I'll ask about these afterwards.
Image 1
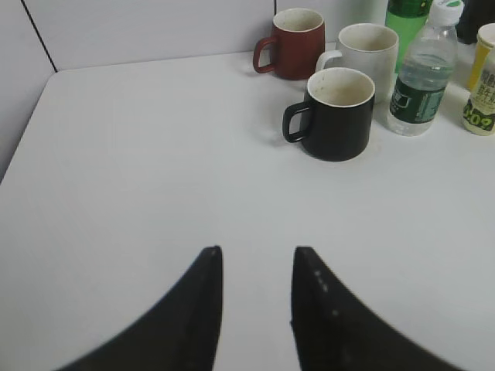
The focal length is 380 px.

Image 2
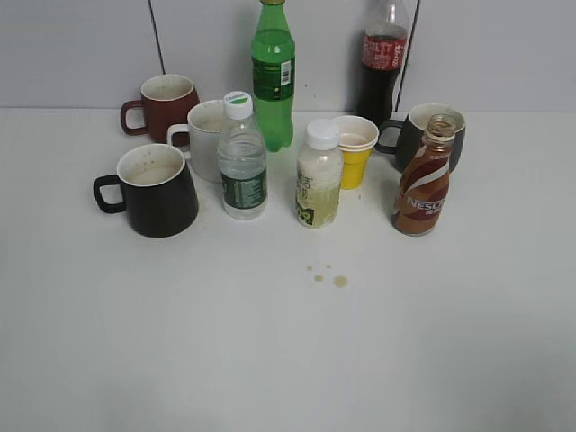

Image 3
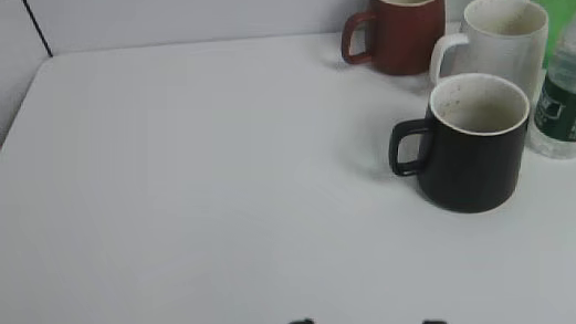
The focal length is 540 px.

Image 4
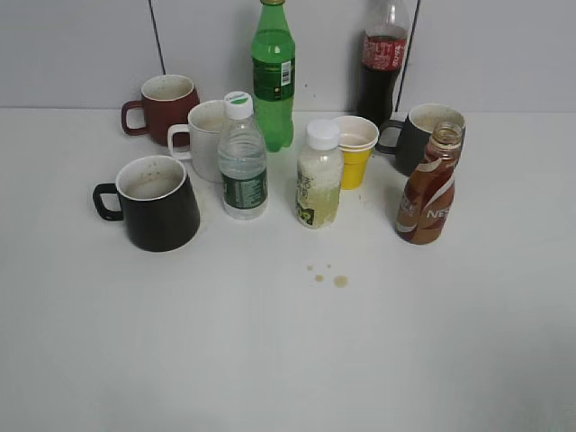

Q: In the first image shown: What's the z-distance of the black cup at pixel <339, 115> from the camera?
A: 43.3 cm
